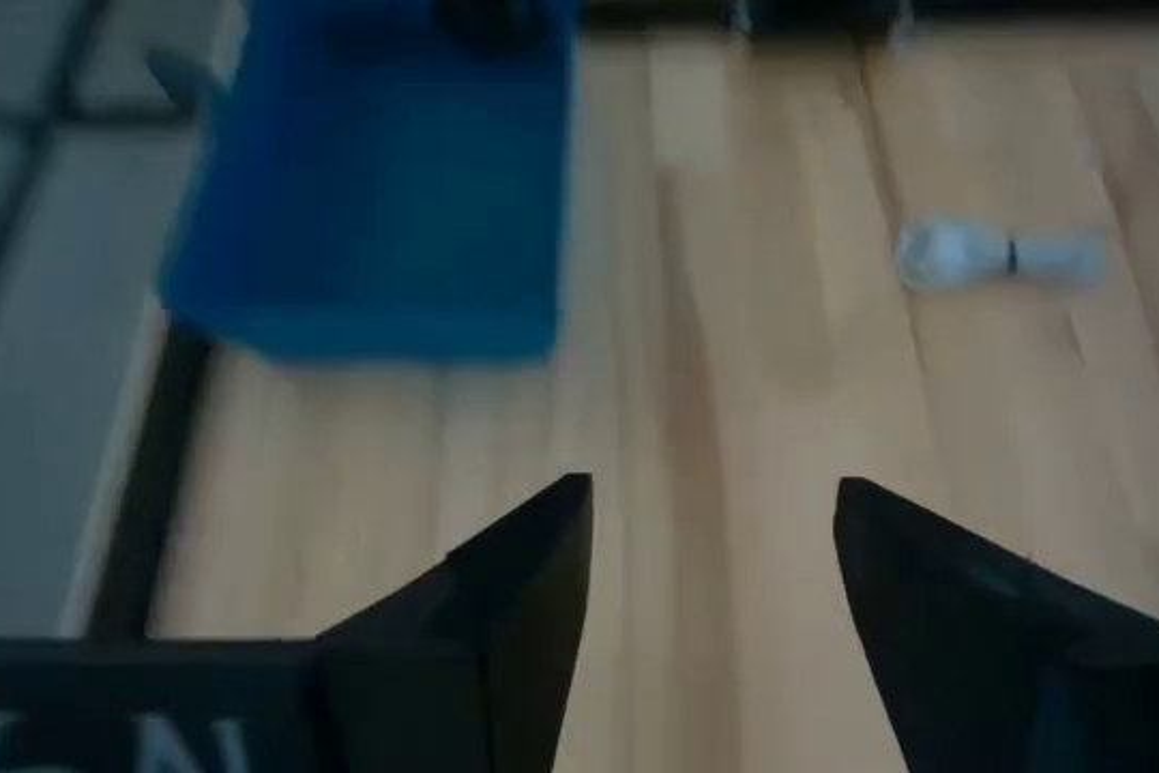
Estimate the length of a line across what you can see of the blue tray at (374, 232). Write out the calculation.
True span ≈ 18.9 cm
Opposite edges: (202, 180), (563, 180)
Span in pixels = 563 - 202 = 361 px
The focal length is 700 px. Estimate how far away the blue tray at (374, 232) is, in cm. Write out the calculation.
Depth = focal length × true span / span in pixels = 700 × 18.9 / 361 = 36.6 cm
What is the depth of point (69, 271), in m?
0.397
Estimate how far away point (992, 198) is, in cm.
42.4
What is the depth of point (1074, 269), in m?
0.405
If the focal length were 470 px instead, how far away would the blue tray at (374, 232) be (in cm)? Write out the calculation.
Depth = focal length × true span / span in pixels = 470 × 18.9 / 361 = 24.6 cm
